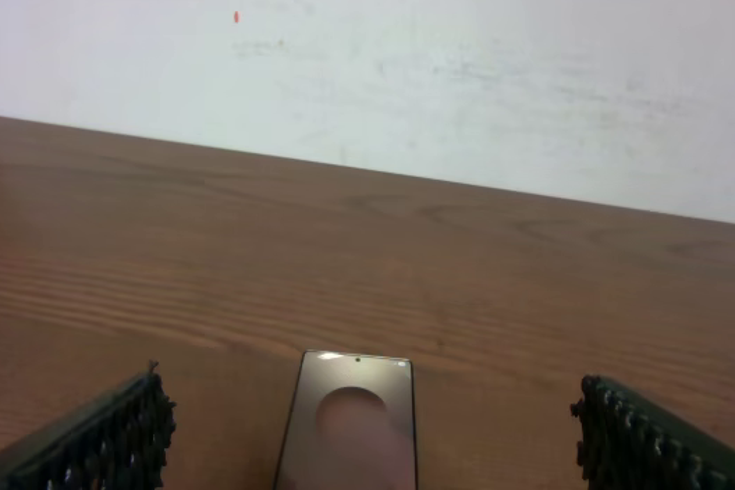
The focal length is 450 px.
In the wrist camera image, the vertical offset of the phone at pixel [350, 436] from the gripper's pointing line is 6.0 inches down.
With the gripper as reference, the phone at pixel [350, 436] sits to the left.
The fingertips would come level with the phone at pixel [350, 436] after a forward move of 4.7 inches.
